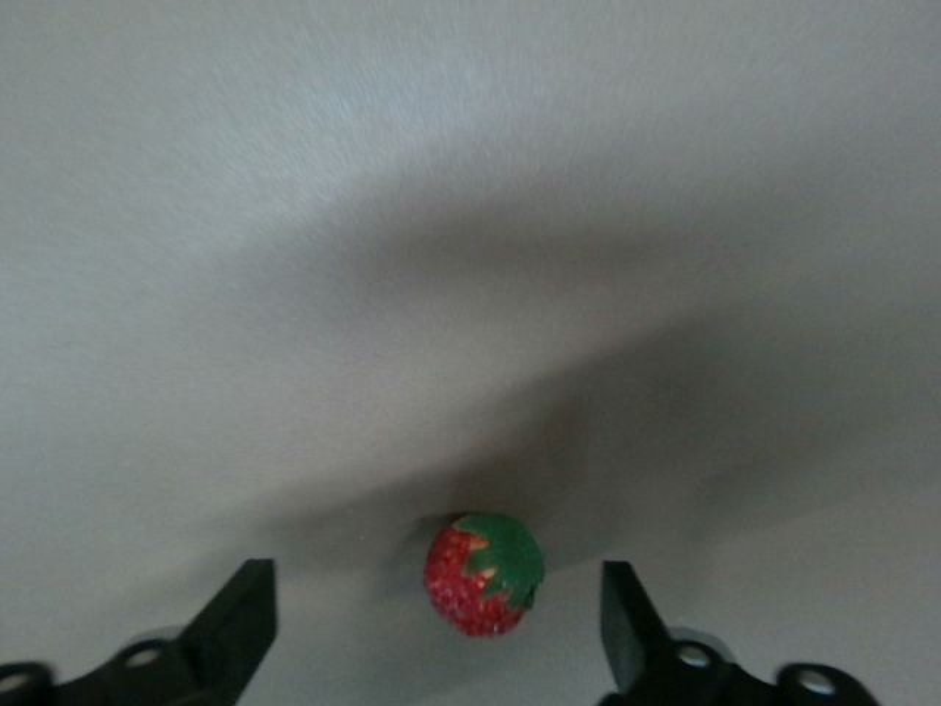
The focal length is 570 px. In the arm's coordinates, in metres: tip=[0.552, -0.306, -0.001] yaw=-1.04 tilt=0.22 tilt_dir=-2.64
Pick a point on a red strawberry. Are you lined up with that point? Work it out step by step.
Red strawberry: at (485, 572)
Spot straight below the gripper: (439, 574)
Gap right in the image ≈ 0.014 m
Gap up in the image ≈ 0.012 m
Image right, in the arm's axes = (cos(yaw), sin(yaw)) = (cos(-1.04), sin(-1.04)) = (0.506, -0.862)
Image up, in the arm's axes = (-sin(yaw), cos(yaw)) = (0.862, 0.506)
Move = gap right × image right + gap up × image up = 0.014 × (0.506, -0.862) + 0.012 × (0.862, 0.506) = (0.017, -0.006) m
New position = tip + move = (0.552, -0.306) + (0.017, -0.006) = (0.569, -0.312) m
Length of the move = √(0.017² + (-0.006)²) = 0.018 m
Lined up (within 0.02 m)? 0.018 < 0.02, so yes
